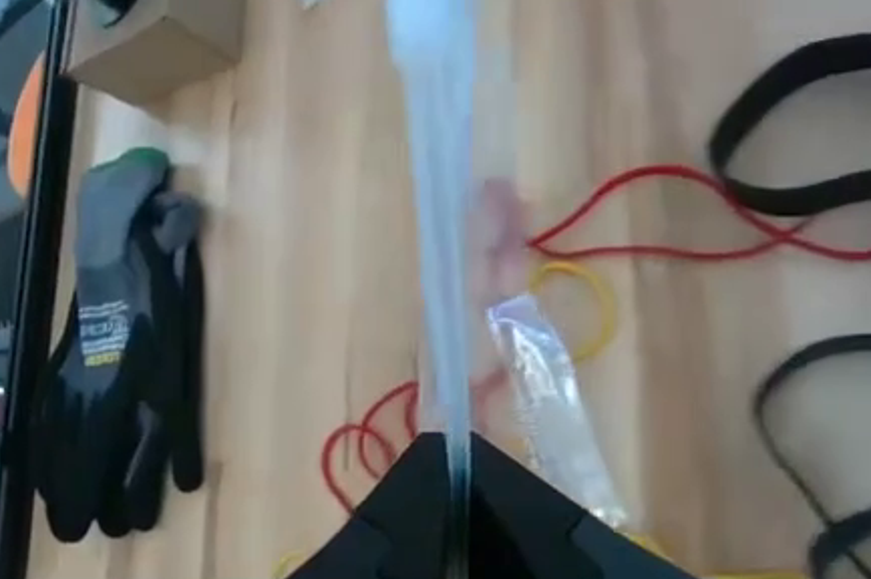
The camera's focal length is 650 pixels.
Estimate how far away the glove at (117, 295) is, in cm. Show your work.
Physical size ≈ 22.0 cm
Edges: (117, 159), (117, 535)
Size in pixels = 535 − 159 = 376 px
Depth = focal length × physical size / size in pixels = 650 × 22.0 / 376 = 38.0 cm
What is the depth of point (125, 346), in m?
0.38
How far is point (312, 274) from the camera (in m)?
0.31
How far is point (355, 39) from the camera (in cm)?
32.0
